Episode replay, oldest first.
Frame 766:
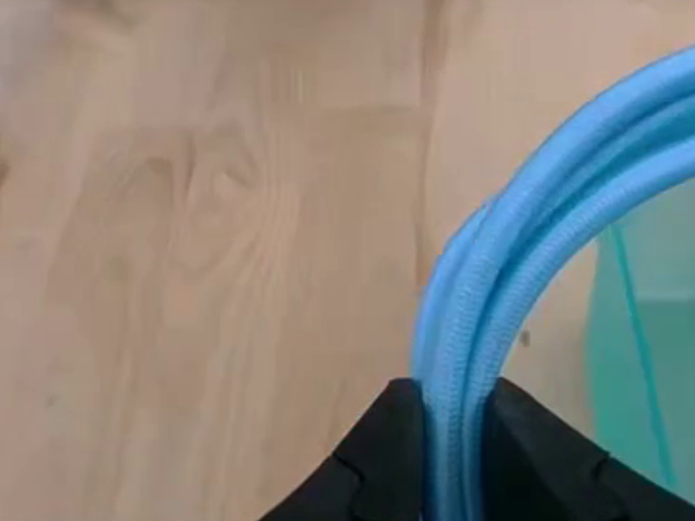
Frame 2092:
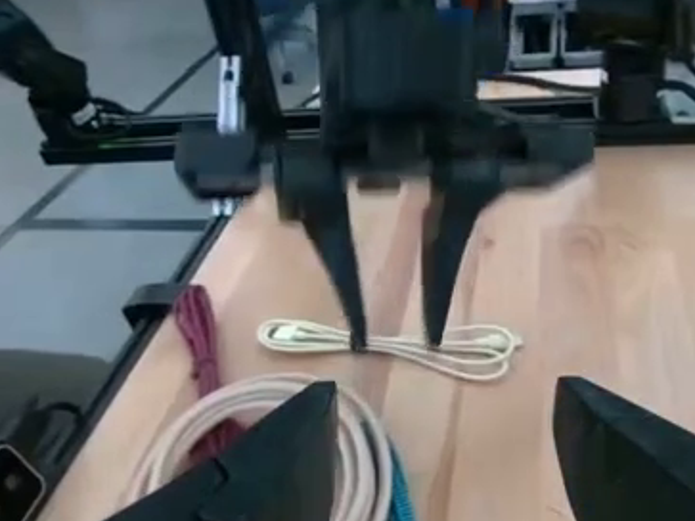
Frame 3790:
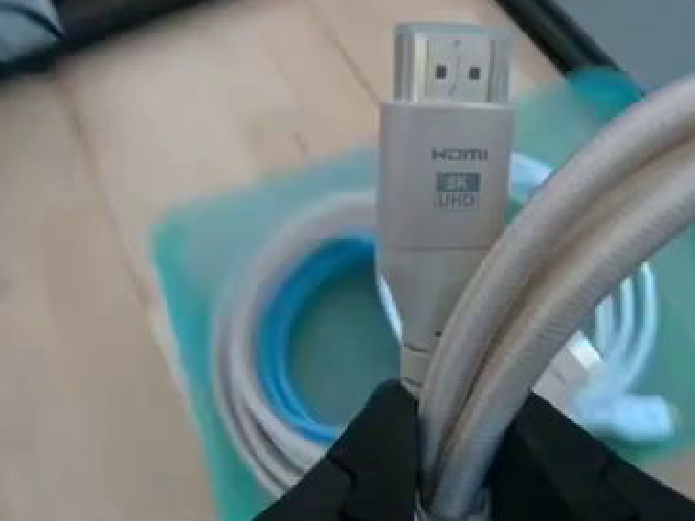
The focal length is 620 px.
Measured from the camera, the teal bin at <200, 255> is 0.360 m away.
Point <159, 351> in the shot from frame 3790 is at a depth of 0.334 m.
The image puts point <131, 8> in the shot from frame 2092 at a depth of 4.376 m.
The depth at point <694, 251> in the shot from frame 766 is 0.203 m.
